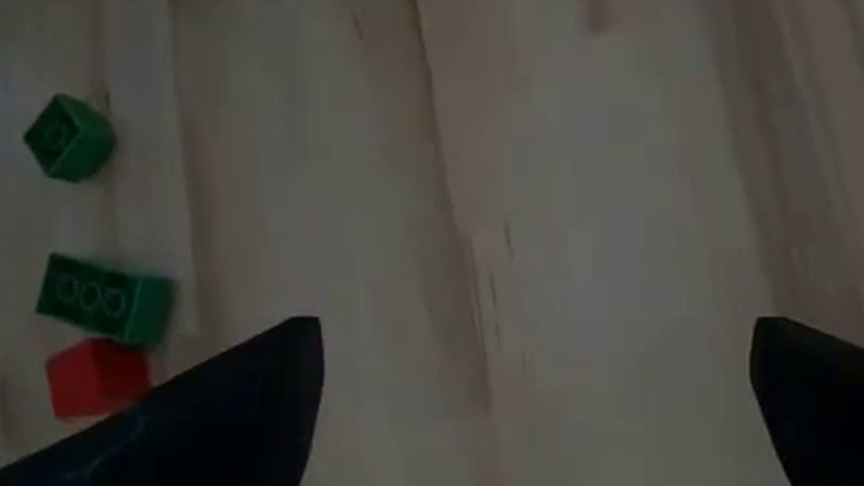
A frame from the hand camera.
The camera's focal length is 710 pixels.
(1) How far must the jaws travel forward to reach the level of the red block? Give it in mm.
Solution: 179
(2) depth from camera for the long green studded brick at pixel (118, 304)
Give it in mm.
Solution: 330
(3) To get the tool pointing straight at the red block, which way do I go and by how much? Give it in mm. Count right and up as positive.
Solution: -183, -121
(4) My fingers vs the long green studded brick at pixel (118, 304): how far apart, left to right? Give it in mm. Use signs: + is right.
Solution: -180
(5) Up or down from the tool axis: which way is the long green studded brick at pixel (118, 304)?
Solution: down
